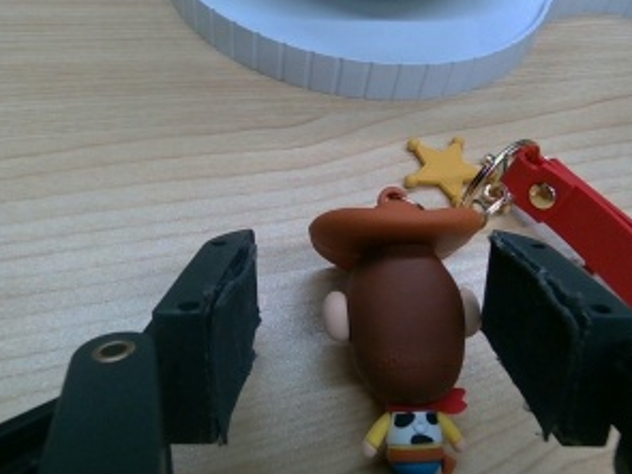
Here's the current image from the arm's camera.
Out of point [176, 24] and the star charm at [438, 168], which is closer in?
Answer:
star charm at [438, 168]
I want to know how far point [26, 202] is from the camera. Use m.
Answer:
0.132
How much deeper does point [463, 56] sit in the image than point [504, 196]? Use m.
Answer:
0.024
